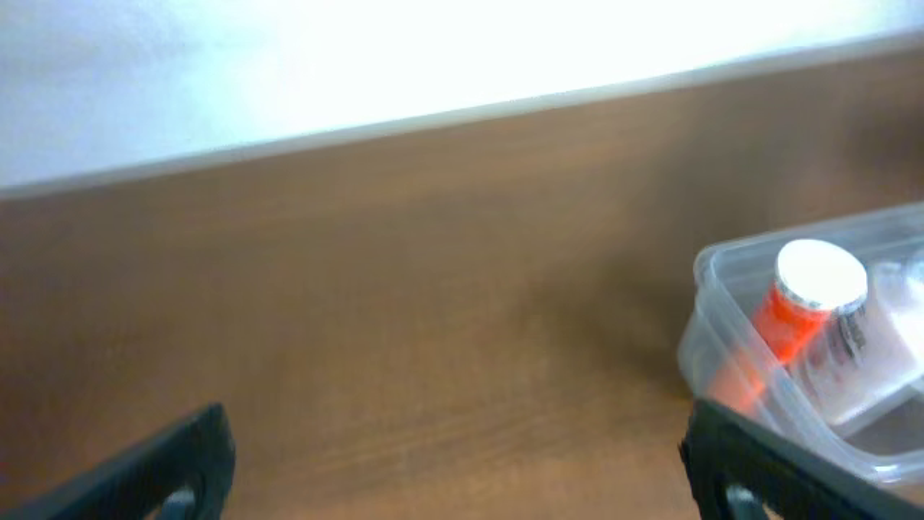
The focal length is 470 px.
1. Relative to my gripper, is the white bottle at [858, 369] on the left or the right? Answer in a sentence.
With respect to the fingers, the white bottle at [858, 369] is located on the right.
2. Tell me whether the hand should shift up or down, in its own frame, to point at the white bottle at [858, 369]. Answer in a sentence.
For pointing at the white bottle at [858, 369], the required vertical shift in the gripper's own frame is down.
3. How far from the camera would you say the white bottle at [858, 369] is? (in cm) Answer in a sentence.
The white bottle at [858, 369] lies at roughly 26.5 cm from the camera.
